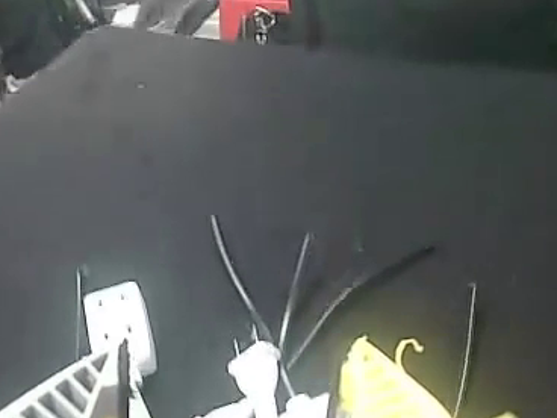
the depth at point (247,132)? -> 47.5cm
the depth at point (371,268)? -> 36.4cm
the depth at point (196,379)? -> 32.8cm
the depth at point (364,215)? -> 39.5cm
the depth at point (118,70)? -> 56.8cm
